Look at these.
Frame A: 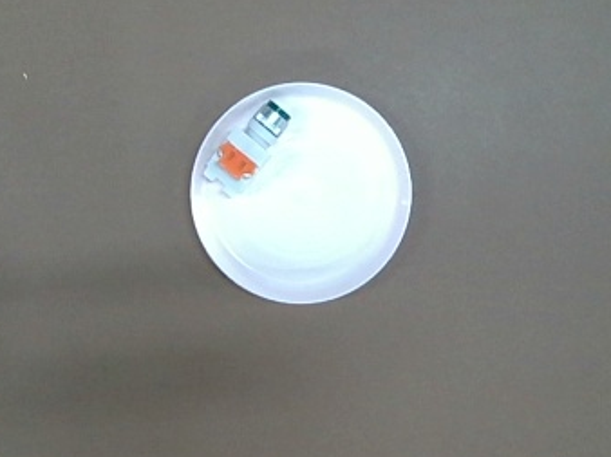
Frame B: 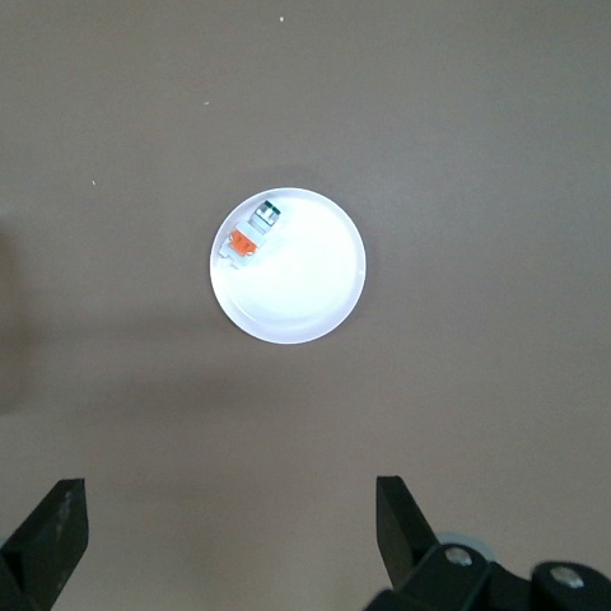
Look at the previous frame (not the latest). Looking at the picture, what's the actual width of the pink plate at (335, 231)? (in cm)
Edge to edge, the pink plate at (335, 231) spans 18.7 cm.
